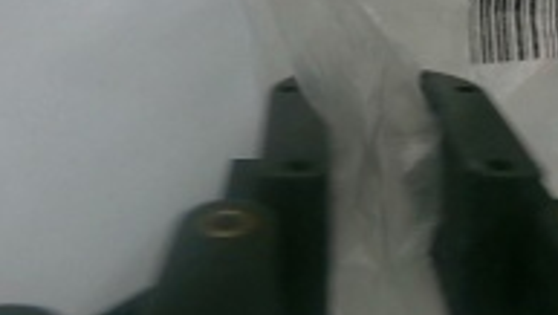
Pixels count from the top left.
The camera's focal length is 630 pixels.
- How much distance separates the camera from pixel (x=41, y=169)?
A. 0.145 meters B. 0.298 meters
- A
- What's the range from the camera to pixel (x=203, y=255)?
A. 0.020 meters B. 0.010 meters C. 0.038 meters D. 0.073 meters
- D
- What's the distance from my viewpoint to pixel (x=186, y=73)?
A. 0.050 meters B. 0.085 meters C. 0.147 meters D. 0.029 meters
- C
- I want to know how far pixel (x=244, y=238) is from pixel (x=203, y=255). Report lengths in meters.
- 0.005 meters.
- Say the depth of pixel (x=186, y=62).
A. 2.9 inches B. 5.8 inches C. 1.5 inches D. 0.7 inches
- B
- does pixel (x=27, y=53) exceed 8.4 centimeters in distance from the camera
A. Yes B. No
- A
